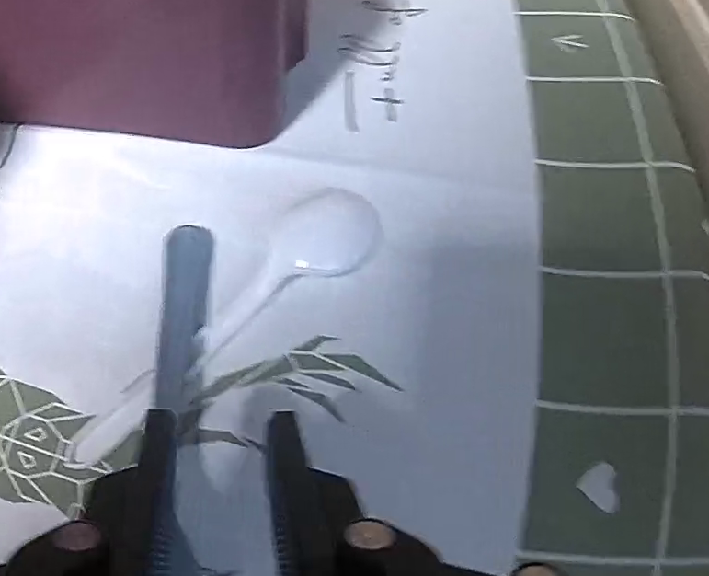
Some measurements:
What's the 3D distance the white printed mat @ (453, 208) to the green checked cloth @ (628, 246)? In millimetres, please. Roughly is fine. 68 mm
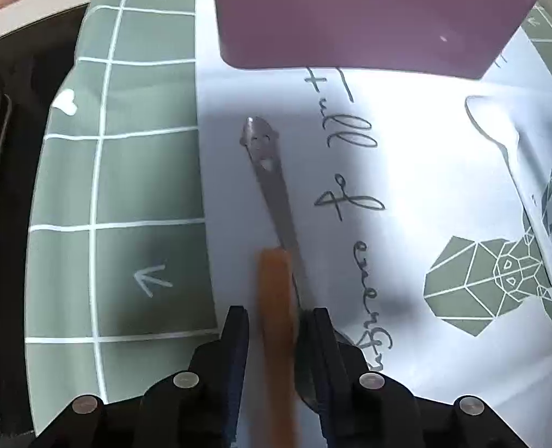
What's the 3D distance the brushed metal spoon @ (268, 182) to the glossy brown wooden spoon @ (283, 431)? In millimetres, please. Roughly is fine. 106 mm
